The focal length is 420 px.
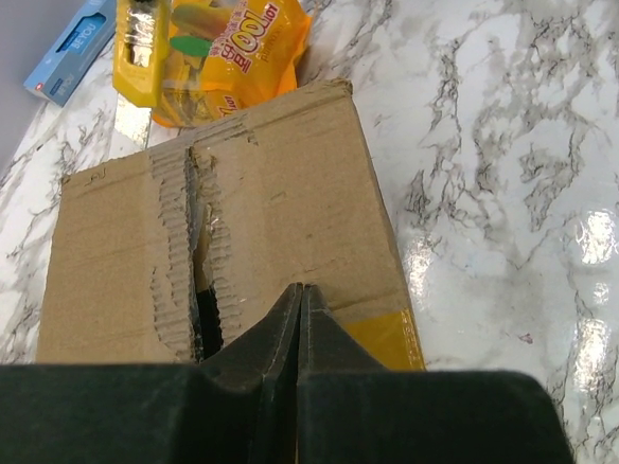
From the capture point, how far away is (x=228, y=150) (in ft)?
0.598

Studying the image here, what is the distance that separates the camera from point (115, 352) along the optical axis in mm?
160

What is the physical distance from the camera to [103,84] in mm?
528

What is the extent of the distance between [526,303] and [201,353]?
9.32 inches

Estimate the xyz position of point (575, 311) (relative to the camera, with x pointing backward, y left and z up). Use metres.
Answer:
(-0.276, -0.182, -0.055)

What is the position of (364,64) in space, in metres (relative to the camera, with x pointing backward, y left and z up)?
(-0.413, -0.054, 0.167)

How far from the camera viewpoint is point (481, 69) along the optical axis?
0.370 meters

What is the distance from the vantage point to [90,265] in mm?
180

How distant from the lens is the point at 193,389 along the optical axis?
38mm

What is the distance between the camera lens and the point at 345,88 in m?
0.183

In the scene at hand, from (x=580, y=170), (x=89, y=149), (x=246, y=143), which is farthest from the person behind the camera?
(x=89, y=149)

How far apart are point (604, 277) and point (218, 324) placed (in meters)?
0.268

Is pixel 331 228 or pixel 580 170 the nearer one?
pixel 331 228

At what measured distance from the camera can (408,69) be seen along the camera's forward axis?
1.294ft

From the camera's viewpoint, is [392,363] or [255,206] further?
[255,206]

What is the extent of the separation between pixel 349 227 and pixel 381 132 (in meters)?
0.243

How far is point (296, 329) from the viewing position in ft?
0.335

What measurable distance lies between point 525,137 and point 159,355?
12.53 inches

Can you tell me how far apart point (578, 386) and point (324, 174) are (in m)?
0.228

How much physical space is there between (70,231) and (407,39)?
35.4 centimetres

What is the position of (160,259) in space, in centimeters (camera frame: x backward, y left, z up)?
(-16.8, 6.0, -1.1)

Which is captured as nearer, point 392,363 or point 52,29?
point 392,363

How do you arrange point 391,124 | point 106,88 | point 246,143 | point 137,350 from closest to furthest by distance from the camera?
point 137,350, point 246,143, point 391,124, point 106,88
